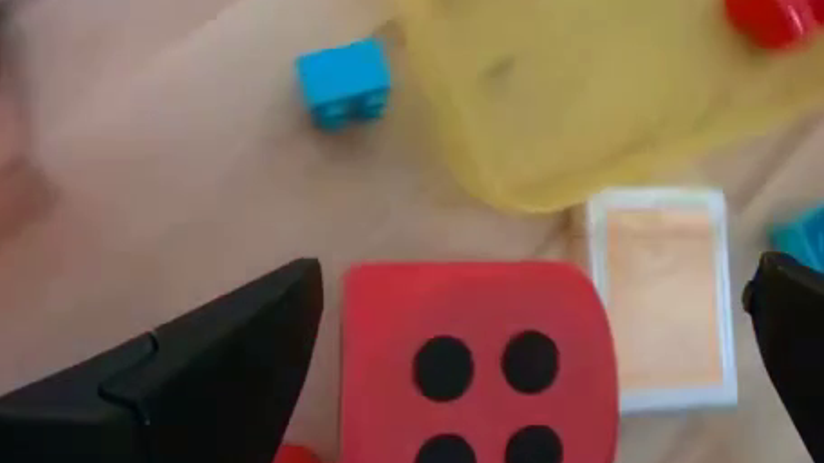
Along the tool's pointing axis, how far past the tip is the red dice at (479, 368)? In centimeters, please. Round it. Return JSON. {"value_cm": 3}
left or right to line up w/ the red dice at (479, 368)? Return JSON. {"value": "left"}
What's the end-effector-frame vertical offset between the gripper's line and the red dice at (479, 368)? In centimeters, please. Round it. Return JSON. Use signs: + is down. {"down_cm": 4}
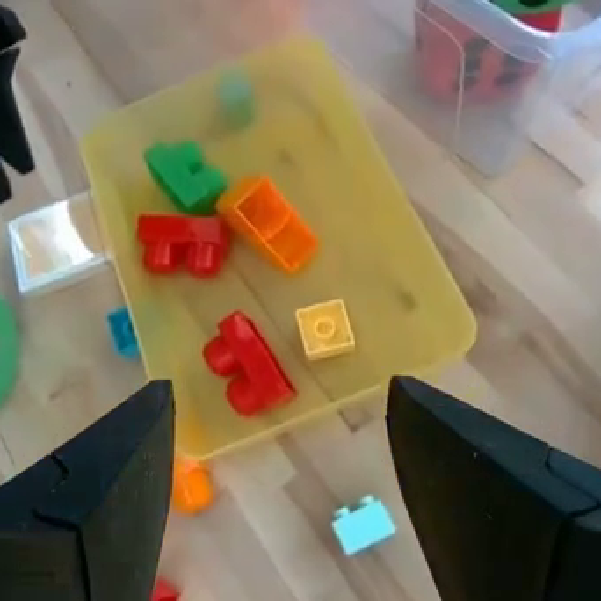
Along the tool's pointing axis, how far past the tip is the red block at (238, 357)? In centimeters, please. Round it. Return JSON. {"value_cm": 24}
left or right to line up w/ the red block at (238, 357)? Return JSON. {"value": "left"}
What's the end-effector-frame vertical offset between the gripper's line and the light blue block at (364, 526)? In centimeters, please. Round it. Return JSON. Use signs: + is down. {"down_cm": 17}
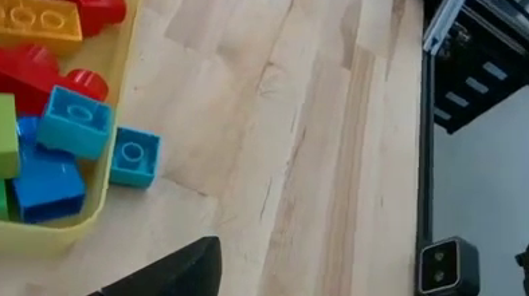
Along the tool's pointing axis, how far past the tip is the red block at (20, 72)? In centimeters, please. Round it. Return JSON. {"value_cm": 16}
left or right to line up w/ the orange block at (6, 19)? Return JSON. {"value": "left"}
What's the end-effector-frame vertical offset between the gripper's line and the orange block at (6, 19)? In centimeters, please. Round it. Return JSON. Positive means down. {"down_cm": -6}
